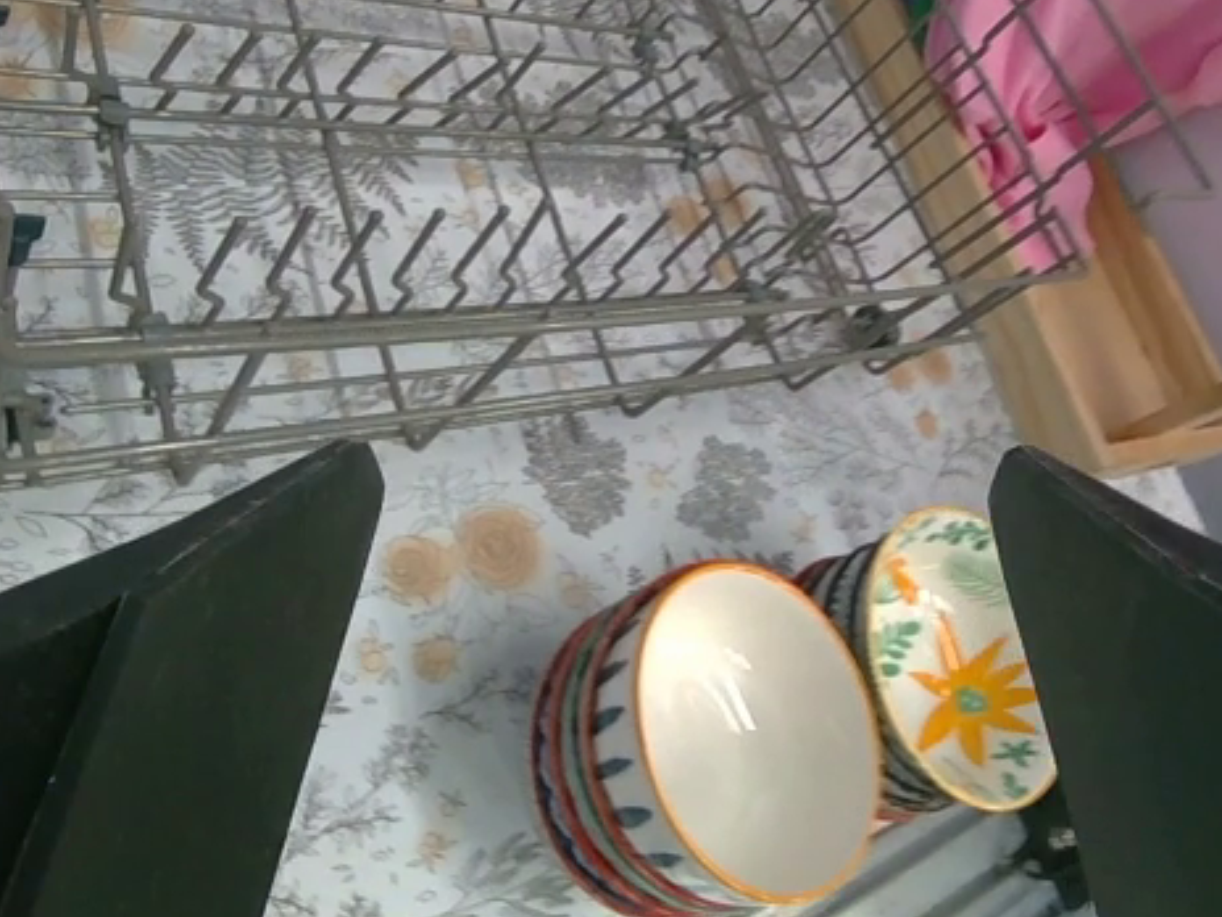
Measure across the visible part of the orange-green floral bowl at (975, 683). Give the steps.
Physical size ≈ 11.5 cm
Edge pixels: (903, 520), (981, 808)
Size in pixels = √((981 - 903)² + (808 - 520)²) = 298 px
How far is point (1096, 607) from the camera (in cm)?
10.9
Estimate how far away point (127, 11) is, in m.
0.475
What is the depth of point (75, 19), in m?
0.459
